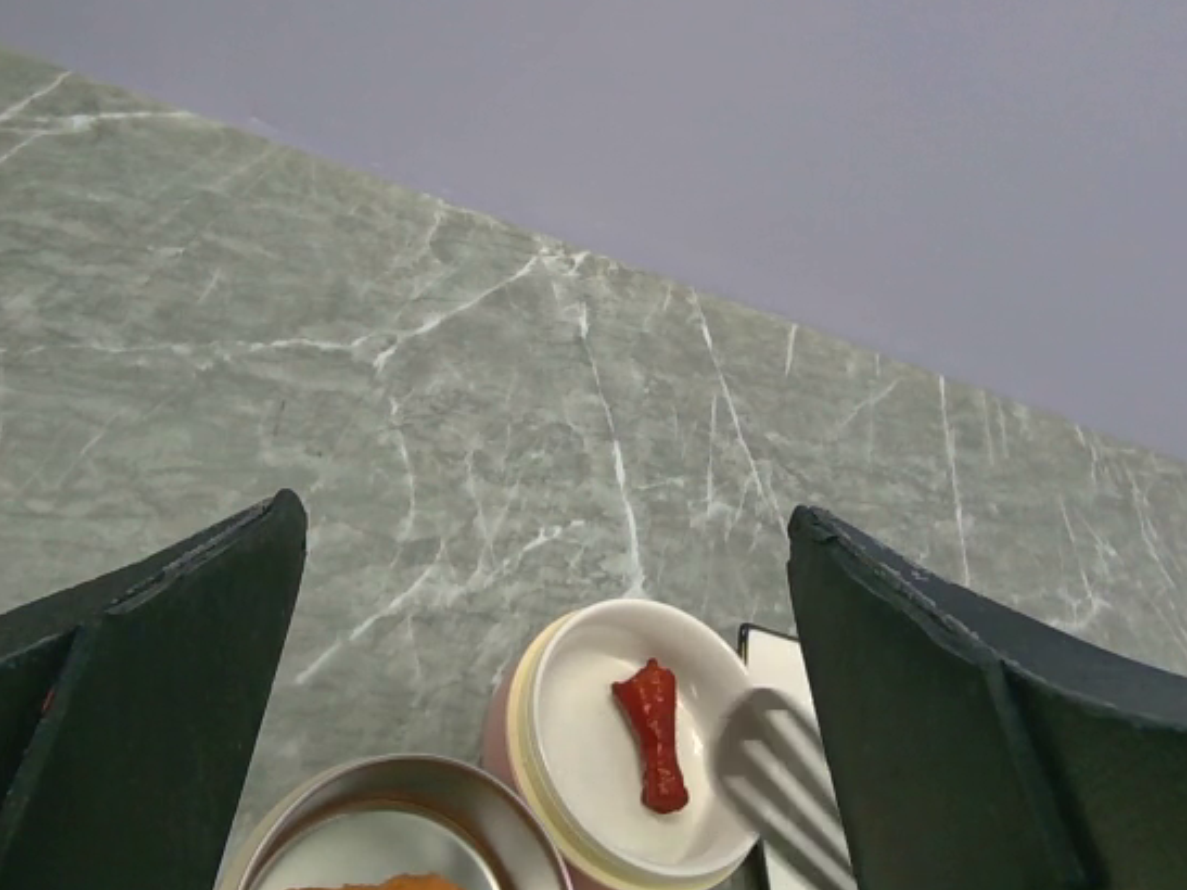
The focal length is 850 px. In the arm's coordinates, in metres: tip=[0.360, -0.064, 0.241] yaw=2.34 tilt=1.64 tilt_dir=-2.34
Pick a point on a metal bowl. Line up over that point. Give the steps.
Metal bowl: at (369, 821)
Where the gripper would land: (298, 854)
Error right in the image ≈ 0.022 m
Error up in the image ≈ 0.015 m
Image right, in the arm's axes = (cos(yaw), sin(yaw)) = (cos(2.34), sin(2.34)) = (-0.696, 0.718)
Image up, in the arm's axes = (-sin(yaw), cos(yaw)) = (-0.718, -0.696)
Move = error right × image right + error up × image up = 0.022 × (-0.696, 0.718) + 0.015 × (-0.718, -0.696) = (-0.026, 0.005) m
Target = tip + move = (0.360, -0.064) + (-0.026, 0.005) = (0.334, -0.059) m
Distance to move = √((-0.026)² + 0.005²) = 0.026 m
Lined up already (within 0.02 m)? 0.026 ≥ 0.02, so no
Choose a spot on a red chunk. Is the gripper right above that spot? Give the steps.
Red chunk: at (649, 695)
Where the gripper would land: (298, 854)
Error right in the image ≈ 0.128 m
Error up in the image ≈ 0.078 m
Image right, in the arm's axes = (cos(yaw), sin(yaw)) = (cos(2.34), sin(2.34)) = (-0.696, 0.718)
Image up, in the arm's axes = (-sin(yaw), cos(yaw)) = (-0.718, -0.696)
Move = error right × image right + error up × image up = 0.128 × (-0.696, 0.718) + 0.078 × (-0.718, -0.696) = (-0.145, 0.038) m
Target = tip + move = (0.360, -0.064) + (-0.145, 0.038) = (0.215, -0.026) m
Distance to move = √((-0.145)² + 0.038²) = 0.150 m
Lined up (within 0.02 m)? 0.150 ≥ 0.02, so no
